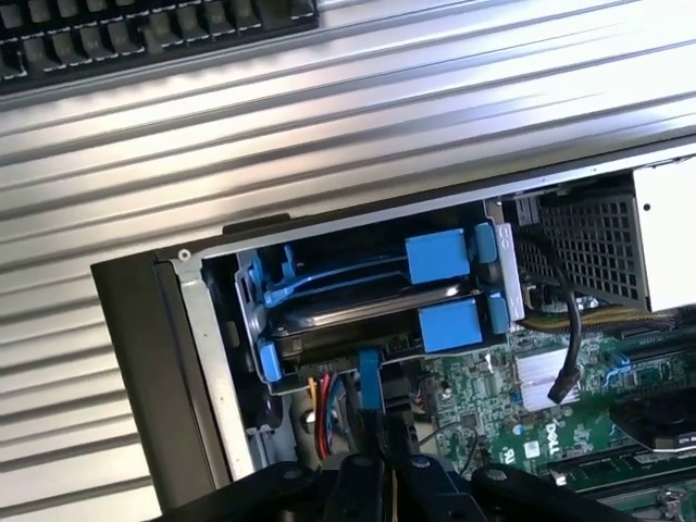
depth from camera for the narrow blue strip located at <370, 381>
Round it. Reply in plain English.
Answer:
The depth is 19 centimeters.
What distance separates the disk located at <359, 310> from the camera? Round it. Reply in plain English.
Answer:
Roughly 20 centimeters.
Depth reading at the surface at <289, 134>? Round it. Reply in plain English.
Answer:
34 centimeters from the camera.
The surface at <647, 324> is how far from the surface at <458, 96>? Round it. Reply in plain English.
Answer:
I get 21 centimeters.
what depth is the surface at <647, 324> at
Round it. Reply in plain English.
Answer:
26 centimeters or so.
Distance from camera to the surface at <104, 169>: does it exceed 20 centimeters? Return a boolean.
Answer:
true
what is distance of the surface at <113, 82> to the camera
Round it. Reply in plain English.
Answer:
The camera is 33 centimeters from the surface at <113, 82>.
Depth to the surface at <179, 372>, please. Round it. Reply in plain English.
Answer:
It's about 18 centimeters away.
